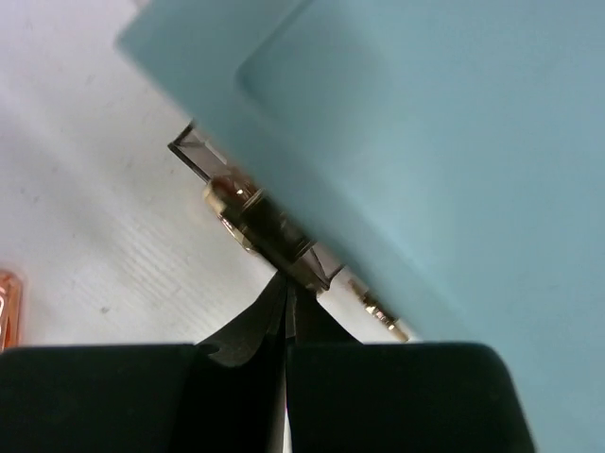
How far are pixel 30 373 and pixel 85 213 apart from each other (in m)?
0.188

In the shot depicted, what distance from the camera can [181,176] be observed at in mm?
198

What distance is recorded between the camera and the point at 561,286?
205mm

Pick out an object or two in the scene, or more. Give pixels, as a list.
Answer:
- teal box [455, 142]

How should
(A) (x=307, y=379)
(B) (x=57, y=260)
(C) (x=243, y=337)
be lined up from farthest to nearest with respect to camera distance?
(B) (x=57, y=260), (C) (x=243, y=337), (A) (x=307, y=379)

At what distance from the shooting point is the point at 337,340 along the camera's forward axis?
0.263ft

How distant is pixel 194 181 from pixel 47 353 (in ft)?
0.567

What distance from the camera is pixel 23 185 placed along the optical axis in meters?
0.189

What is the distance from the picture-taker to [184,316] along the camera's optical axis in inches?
8.48

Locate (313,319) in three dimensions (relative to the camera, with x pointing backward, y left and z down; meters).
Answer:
(-0.093, -0.002, 0.022)

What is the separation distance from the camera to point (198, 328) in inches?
8.58

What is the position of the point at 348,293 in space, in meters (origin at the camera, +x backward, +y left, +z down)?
(-0.225, -0.026, 0.039)

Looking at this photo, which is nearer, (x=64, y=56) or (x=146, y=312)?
(x=64, y=56)

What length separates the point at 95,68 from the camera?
0.181m

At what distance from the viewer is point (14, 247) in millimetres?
195

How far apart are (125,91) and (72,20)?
3.8 centimetres

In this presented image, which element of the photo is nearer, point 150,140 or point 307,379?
point 307,379

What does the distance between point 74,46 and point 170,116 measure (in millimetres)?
54
